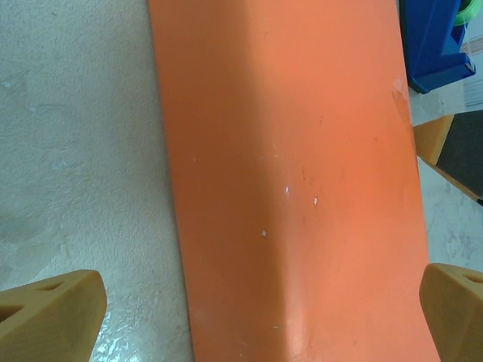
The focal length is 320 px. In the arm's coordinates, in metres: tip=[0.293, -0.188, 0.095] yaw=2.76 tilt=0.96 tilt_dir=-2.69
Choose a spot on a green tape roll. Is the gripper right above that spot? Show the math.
Green tape roll: pixel (472, 4)
Going straight down, the gripper lands at: (142, 259)
Error right in the picture ≈ 0.341 m
Error up in the picture ≈ 0.279 m
Picture right, in the arm's axes = (cos(yaw), sin(yaw)) = (cos(2.76), sin(2.76)) = (-0.928, 0.372)
Picture up, in the arm's axes = (-sin(yaw), cos(yaw)) = (-0.372, -0.928)
Move = error right * picture right + error up * picture up = 0.341 * (-0.928, 0.372) + 0.279 * (-0.372, -0.928) = (-0.420, -0.132) m
Goal = tip + move = (0.293, -0.188) + (-0.420, -0.132) = (-0.127, -0.320) m
Length of the move = sqrt((-0.420)^2 + (-0.132)^2) = 0.440 m
Lined up (within 0.02 m)? 0.440 >= 0.02, so no
